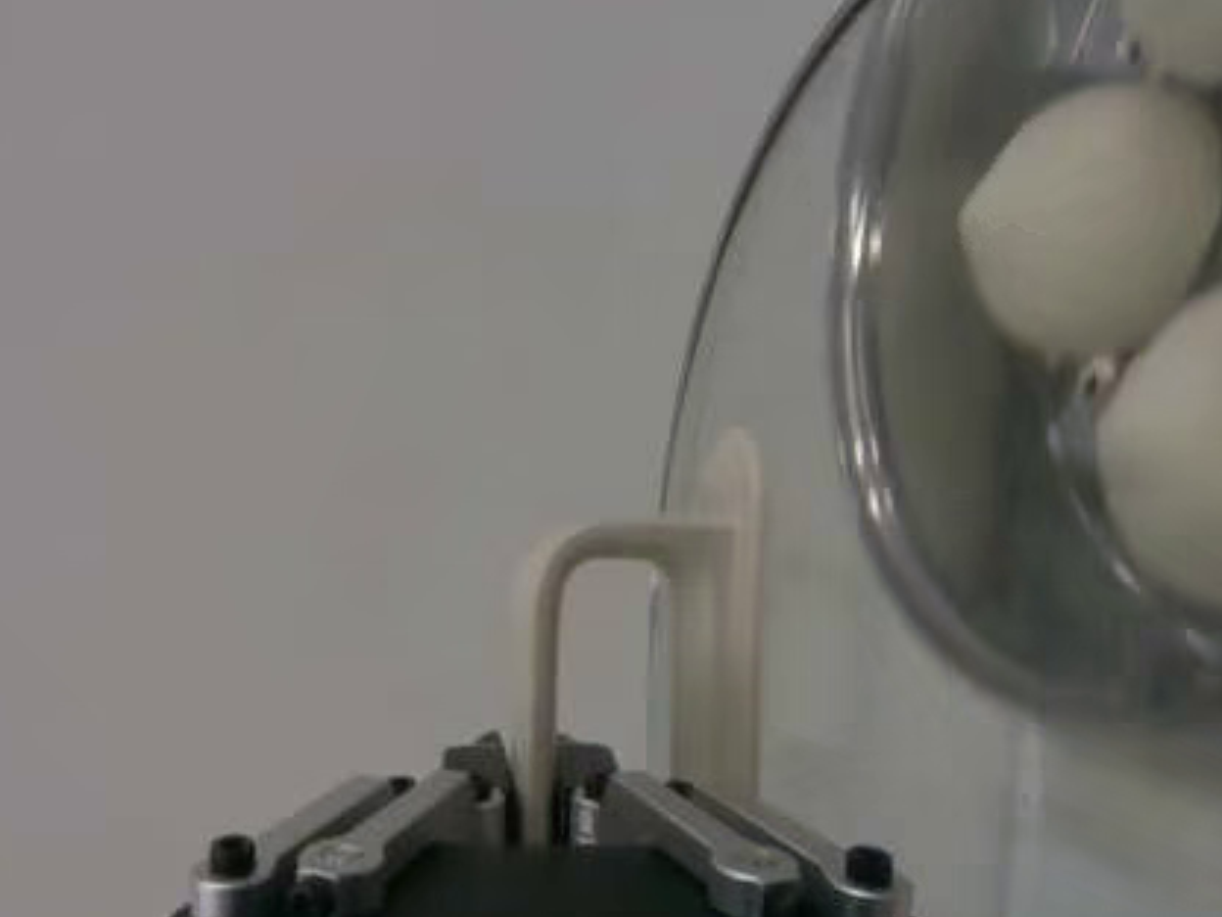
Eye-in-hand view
the off-white bun at (1100, 201) width, estimated:
7 centimeters
the off-white bun at (1100, 201) depth (from camera):
27 centimeters
